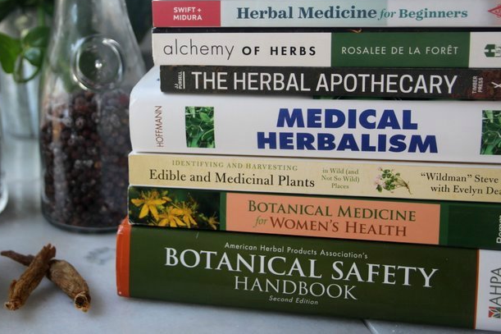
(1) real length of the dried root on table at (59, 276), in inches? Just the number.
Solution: 2.5
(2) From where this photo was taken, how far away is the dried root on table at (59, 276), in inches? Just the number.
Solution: 28.6
